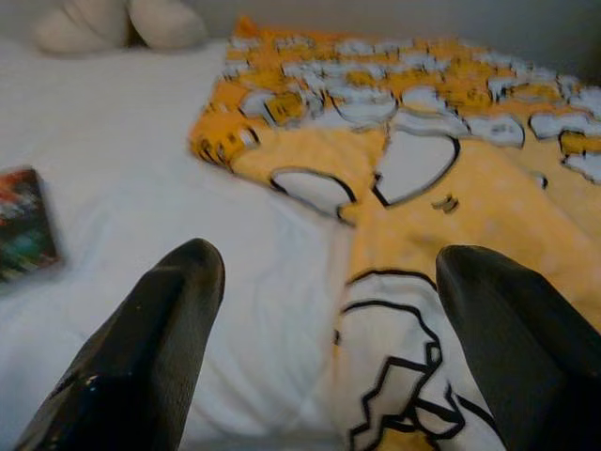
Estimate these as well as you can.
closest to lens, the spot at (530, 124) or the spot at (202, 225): The spot at (202, 225)
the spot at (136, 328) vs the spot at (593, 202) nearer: The spot at (136, 328)
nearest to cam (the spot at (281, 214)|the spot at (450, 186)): The spot at (450, 186)
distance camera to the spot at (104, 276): 345 millimeters
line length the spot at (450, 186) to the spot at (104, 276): 321 millimeters
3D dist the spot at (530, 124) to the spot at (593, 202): 218 millimeters
